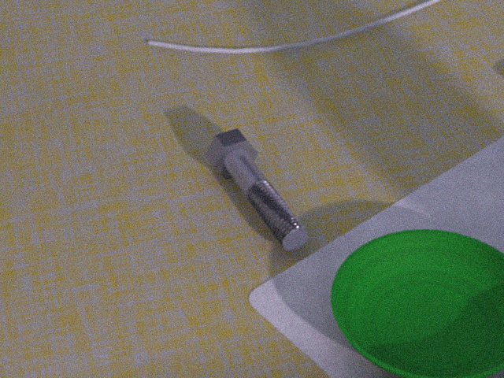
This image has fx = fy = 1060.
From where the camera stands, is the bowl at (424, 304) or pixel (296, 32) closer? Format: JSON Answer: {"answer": "bowl at (424, 304)"}
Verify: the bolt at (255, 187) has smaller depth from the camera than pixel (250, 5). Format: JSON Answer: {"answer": true}
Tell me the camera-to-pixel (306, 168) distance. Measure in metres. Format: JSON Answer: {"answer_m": 0.794}
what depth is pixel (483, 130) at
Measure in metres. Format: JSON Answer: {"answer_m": 0.825}
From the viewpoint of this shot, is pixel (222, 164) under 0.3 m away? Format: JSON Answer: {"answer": false}
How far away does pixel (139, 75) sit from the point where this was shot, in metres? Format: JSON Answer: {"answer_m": 0.888}
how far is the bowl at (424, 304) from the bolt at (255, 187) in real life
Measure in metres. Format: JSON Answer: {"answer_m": 0.146}
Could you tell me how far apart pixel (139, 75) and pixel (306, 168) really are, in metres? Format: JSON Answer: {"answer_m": 0.183}
